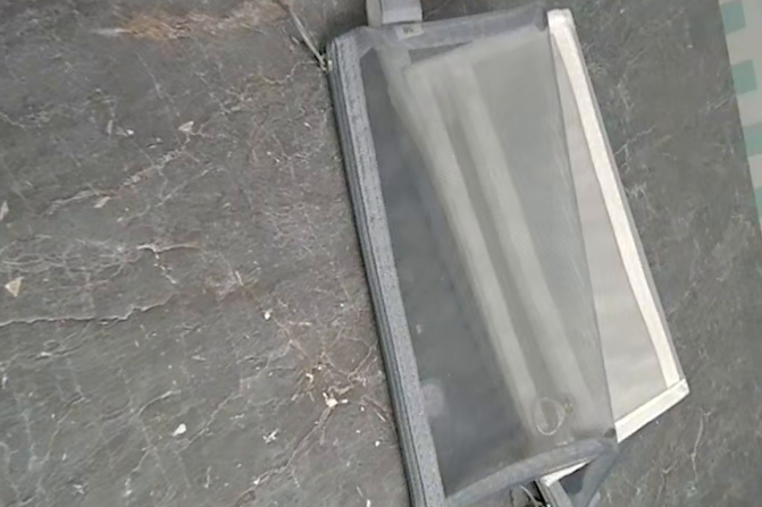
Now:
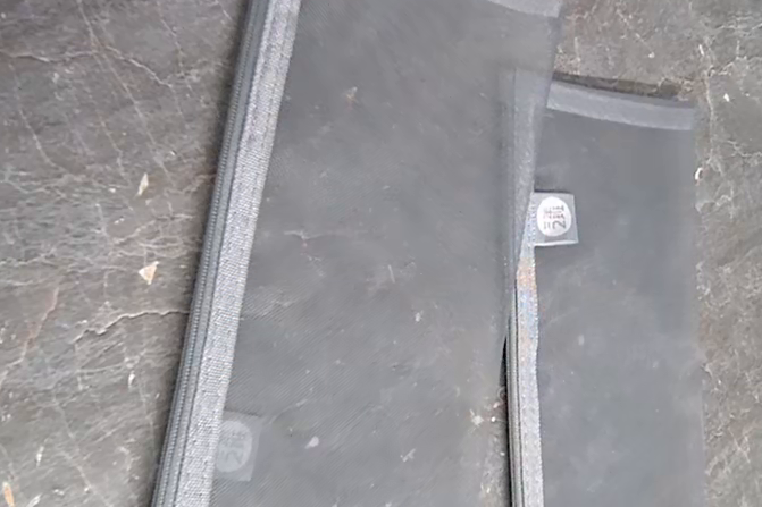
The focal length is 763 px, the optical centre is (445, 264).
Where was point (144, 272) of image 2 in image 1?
[10, 286]
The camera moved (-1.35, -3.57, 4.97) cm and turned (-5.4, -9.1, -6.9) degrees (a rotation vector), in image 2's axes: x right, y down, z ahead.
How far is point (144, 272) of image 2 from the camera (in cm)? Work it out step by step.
Same point in image 1: (10, 286)
Lens distortion: small
Corrected for the turn = (10, 286) rotated by (5.4, 9.1, 6.9) degrees = (161, 173)
Parallax in y = 173 − 272 = -99 px
Pixels from centre = 173 − 264 = -91 px
Depth = (focal length × move down − pixels from centre × move ahead) / parallax = (763 × (-3.57) − (-91) × 4.97) / (-99) = (-2723.91 − (-452.27)) / (-99) = -2271.64 / (-99) = 22.9 cm
